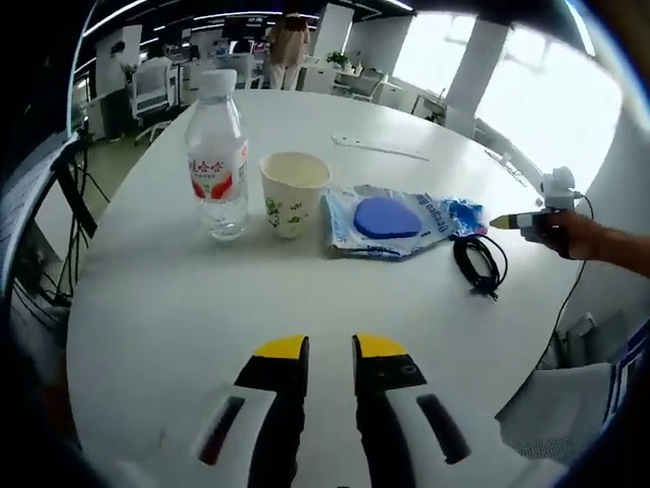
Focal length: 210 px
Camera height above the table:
7.6 inches
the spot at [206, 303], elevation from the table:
0.0 inches
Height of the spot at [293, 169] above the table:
2.5 inches
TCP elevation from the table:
2.7 inches
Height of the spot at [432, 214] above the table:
0.6 inches
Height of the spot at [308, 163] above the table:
2.9 inches
